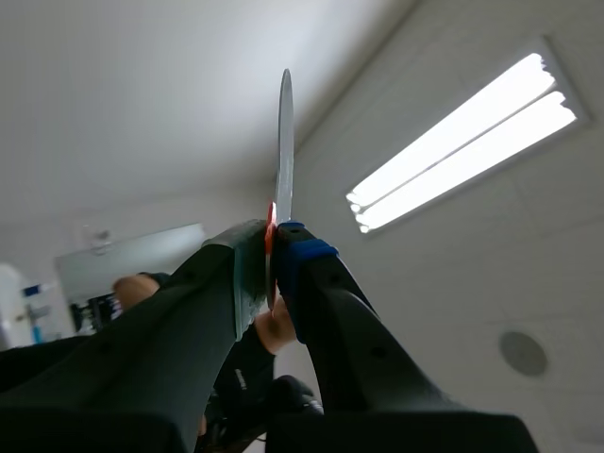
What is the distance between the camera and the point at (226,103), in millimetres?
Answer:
1630 mm
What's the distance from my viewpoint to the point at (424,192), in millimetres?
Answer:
1588 mm
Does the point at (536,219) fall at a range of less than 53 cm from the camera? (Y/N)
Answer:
N
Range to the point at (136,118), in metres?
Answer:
1.529 m
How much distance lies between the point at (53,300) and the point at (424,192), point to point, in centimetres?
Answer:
215.5 cm
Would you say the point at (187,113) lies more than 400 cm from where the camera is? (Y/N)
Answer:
N
